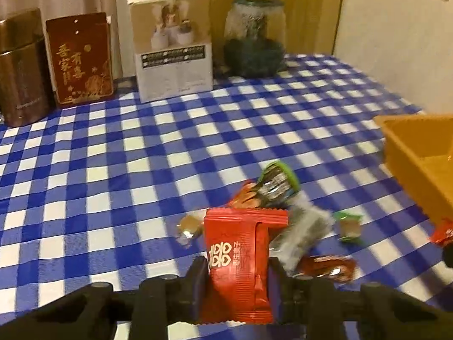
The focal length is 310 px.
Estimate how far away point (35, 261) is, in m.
0.26
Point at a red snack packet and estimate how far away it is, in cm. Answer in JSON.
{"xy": [238, 235], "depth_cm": 15.0}
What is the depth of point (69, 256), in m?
0.28
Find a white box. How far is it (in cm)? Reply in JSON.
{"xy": [170, 19], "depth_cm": 43.9}
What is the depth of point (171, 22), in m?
0.44
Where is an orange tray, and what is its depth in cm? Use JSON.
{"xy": [450, 170], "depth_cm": 41.3}
